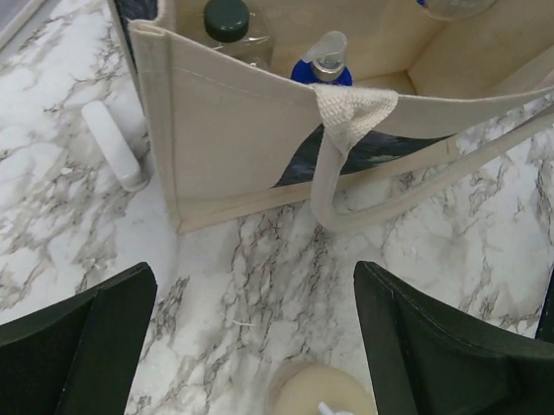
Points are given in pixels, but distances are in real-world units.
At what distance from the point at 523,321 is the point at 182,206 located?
40.5 centimetres

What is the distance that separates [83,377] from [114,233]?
354mm

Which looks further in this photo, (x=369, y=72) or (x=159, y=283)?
(x=369, y=72)

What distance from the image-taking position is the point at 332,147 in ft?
0.590

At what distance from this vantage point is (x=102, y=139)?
41.4cm

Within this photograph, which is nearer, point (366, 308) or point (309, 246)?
point (366, 308)

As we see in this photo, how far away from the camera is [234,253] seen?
427mm

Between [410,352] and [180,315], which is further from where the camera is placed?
[180,315]

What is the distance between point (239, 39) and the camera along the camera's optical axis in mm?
314

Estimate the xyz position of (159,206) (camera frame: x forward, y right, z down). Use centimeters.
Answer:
(43.5, -13.2, -0.2)

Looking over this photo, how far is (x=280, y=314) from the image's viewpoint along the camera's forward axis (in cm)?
41.1

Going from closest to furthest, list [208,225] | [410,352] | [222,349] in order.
[410,352] < [222,349] < [208,225]

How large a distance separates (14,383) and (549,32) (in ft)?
1.272

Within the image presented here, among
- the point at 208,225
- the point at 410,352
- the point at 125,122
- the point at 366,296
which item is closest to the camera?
the point at 410,352

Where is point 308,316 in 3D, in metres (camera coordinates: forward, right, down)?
(0.413, 0.033, 0.118)

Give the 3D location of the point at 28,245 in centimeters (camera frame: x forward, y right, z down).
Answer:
(40.5, -26.5, 4.0)

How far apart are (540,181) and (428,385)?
0.525 metres

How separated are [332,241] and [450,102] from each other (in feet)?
0.918

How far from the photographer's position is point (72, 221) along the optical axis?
41.8 centimetres

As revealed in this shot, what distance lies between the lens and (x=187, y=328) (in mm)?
396

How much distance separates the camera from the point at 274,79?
0.160 m

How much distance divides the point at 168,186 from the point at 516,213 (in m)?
0.421

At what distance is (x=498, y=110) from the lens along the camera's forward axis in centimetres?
19.8
